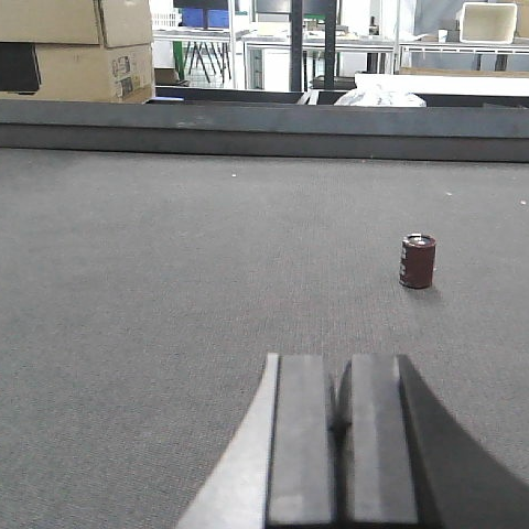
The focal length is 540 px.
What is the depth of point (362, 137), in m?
0.919
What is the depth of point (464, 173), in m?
0.868
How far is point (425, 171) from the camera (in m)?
0.875
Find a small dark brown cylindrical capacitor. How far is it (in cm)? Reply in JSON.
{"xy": [419, 261], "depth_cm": 48.6}
